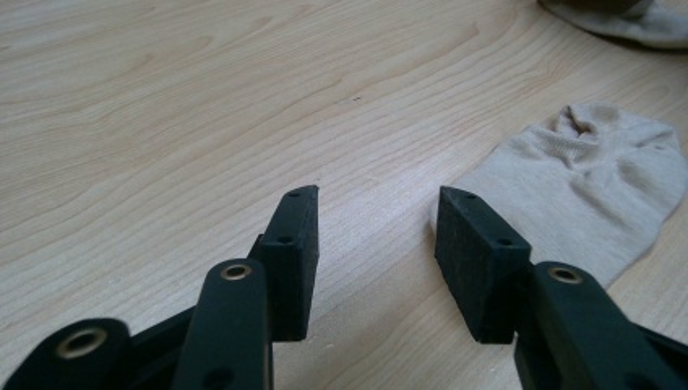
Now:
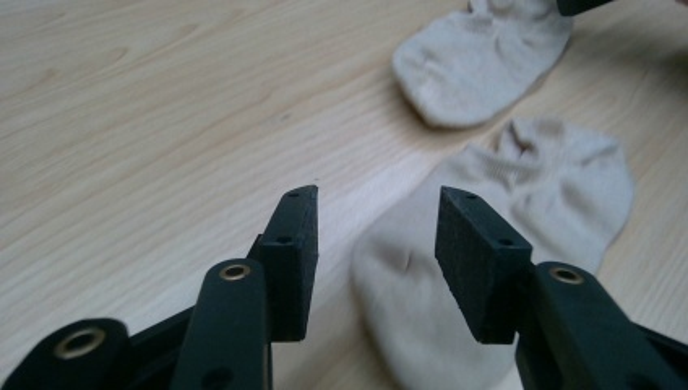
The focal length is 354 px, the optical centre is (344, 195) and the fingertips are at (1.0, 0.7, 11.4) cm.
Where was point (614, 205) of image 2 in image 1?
[670, 182]
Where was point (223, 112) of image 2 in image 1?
[300, 93]
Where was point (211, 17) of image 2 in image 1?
[282, 11]
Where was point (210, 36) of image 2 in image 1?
[283, 28]
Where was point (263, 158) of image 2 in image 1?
[340, 133]
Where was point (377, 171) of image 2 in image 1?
[445, 147]
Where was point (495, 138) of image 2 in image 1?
[552, 121]
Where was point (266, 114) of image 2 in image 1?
[341, 95]
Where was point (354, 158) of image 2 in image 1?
[423, 135]
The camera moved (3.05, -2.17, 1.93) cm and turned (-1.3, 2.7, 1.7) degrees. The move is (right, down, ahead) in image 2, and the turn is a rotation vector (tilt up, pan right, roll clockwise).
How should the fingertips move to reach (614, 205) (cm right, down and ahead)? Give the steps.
Match in image 1: (670, 182)
Lens distortion: small
With the camera's turn undone = (670, 182) rotated by (1.3, -2.7, -1.7) degrees = (640, 166)
Shift in y = 166 − 205 = -39 px
Pixels from centre = 166 − 195 = -29 px
Depth = (focal length × move down − pixels from centre × move ahead) ÷ shift = (354 × (-2.17) − (-29) × 1.93) ÷ (-39) = (-768.18 − (-55.97)) ÷ (-39) = -712.21 ÷ (-39) = 18.3 cm
Right of the camera = (x − centre x) × depth ÷ focal length = (614 − 344) × 18.3 ÷ 354 = 14.0 cm
Down from the camera = (y − centre y) × depth ÷ focal length = (205 − 195) × 18.3 ÷ 354 = 0.5 cm
Offset = (right, down, depth) − fingertips = (14.0, 0.5, 18.3) − (1.0, 0.7, 11.4) = (13.0, -0.2, 6.9) cm
If I closed now, would that point be between the fingertips? no
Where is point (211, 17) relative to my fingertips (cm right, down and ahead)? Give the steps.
Match in image 1: (282, 11)
Lens distortion: small
With the camera's turn undone = (282, 11) rotated by (1.3, -2.7, -1.7) degrees = (258, 1)
Shift in x = 258 − 211 = 47 px
Pixels from centre = 258 − 344 = -86 px
Depth = (focal length × move right − pixels from centre × move ahead) ÷ shift = (354 × 3.05 − (-86) × 1.93) ÷ 47 = (1079.7 − (-165.98)) ÷ 47 = 1245.68 ÷ 47 = 26.5 cm
Right of the camera ≈ -10.1 cm
Down from the camera ≈ -13.4 cm
Offset = (right, down, depth) − fingertips = (-10.1, -13.4, 26.5) − (1.0, 0.7, 11.4) = (-11.1, -14.1, 15.1) cm
If I closed now, would that point be between the fingertips? no
